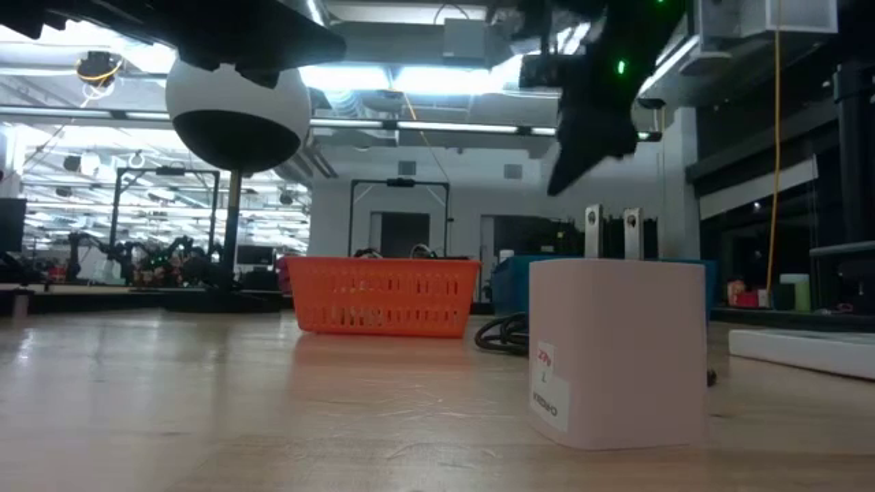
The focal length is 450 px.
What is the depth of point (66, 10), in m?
0.272
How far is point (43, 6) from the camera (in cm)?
27.6
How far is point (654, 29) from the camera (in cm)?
36.4
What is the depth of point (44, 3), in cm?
27.1
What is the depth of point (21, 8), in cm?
27.9
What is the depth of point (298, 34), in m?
0.266
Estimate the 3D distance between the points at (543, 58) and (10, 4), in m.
0.368
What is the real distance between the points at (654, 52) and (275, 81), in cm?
31.7
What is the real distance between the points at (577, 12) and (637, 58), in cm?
6.5
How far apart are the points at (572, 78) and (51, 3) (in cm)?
37.5
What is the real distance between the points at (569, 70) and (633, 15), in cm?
6.2
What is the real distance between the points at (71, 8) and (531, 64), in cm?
32.3
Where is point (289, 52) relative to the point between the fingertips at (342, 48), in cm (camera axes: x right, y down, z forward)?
-3.0, 0.7, -0.9
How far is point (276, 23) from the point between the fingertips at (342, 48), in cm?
3.9
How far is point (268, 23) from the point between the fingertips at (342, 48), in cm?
4.4
